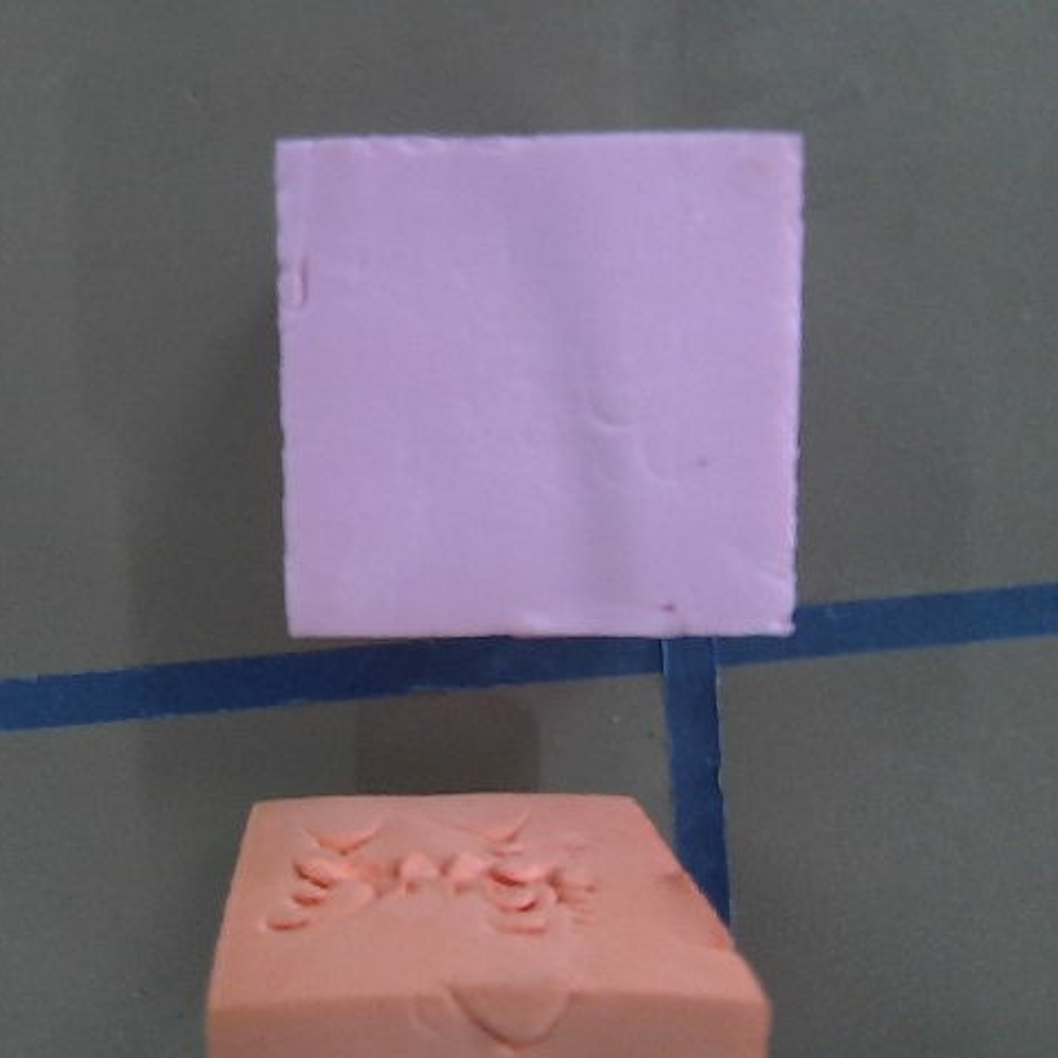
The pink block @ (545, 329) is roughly 2.4 in across.
